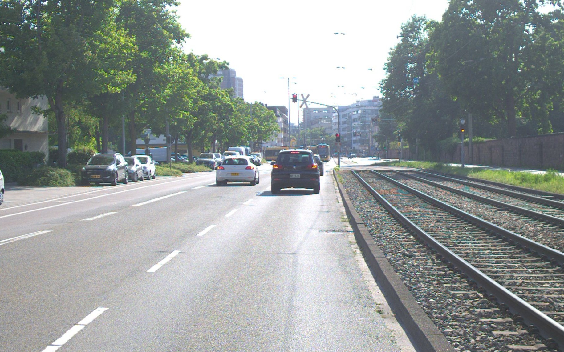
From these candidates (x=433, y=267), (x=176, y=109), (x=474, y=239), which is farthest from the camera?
(x=176, y=109)

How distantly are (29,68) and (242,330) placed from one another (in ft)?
159

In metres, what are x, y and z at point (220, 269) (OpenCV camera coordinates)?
(-0.83, 1.24, 14.19)

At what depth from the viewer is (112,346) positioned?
8436 millimetres

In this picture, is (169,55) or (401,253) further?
(169,55)

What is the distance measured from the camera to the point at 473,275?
12996 mm

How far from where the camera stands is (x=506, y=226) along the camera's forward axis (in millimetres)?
21819

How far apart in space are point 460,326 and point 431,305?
1.14m

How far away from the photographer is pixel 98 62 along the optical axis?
54.6 metres

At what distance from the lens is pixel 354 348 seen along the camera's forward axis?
8.52 meters

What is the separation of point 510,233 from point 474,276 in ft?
21.4

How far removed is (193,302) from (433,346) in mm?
3496

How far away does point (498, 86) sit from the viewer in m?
77.5

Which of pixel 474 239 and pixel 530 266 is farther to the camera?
pixel 474 239

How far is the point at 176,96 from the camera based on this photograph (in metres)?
77.2

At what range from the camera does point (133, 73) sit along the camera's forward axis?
59.3 m

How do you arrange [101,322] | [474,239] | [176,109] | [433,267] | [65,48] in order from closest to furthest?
[101,322] → [433,267] → [474,239] → [65,48] → [176,109]

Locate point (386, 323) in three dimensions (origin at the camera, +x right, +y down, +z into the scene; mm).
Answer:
(961, 1354, 9722)

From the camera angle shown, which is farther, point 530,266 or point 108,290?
point 530,266

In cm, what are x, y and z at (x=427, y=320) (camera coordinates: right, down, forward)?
(127, 126, 921)

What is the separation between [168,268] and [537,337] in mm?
6402

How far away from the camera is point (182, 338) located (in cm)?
876

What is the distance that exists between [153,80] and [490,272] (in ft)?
183
